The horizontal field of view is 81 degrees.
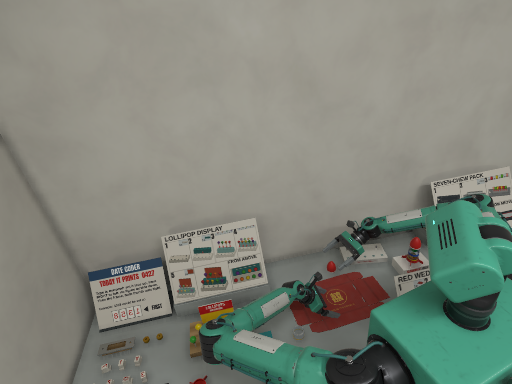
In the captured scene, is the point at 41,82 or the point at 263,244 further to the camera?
the point at 263,244

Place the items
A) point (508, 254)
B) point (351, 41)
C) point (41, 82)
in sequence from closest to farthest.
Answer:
point (508, 254) < point (41, 82) < point (351, 41)

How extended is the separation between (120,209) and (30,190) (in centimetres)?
32.3

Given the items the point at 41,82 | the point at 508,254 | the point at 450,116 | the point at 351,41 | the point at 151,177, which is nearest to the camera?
the point at 508,254

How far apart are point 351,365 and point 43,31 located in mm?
1228

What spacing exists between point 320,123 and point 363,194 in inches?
17.87

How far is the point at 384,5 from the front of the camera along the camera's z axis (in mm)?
1068

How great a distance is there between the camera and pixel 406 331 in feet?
1.937

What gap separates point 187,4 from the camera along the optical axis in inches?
37.80

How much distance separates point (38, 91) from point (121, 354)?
1038mm

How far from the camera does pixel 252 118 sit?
3.882ft

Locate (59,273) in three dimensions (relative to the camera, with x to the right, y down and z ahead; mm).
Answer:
(-803, 333, 1231)

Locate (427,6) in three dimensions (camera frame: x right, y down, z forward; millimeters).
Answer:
(623, -674, 1096)

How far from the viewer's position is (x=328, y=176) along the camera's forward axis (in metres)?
1.384

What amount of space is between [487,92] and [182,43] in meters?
1.297

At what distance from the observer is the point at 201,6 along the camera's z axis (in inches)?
38.17

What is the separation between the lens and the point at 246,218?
141.7 centimetres

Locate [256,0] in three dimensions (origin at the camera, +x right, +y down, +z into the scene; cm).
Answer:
(0.2, -62.8, 98.9)

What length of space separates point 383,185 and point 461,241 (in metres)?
1.017

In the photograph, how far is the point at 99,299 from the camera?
4.376ft

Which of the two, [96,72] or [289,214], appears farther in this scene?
[289,214]

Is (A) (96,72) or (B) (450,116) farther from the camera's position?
(B) (450,116)

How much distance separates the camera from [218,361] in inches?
31.97
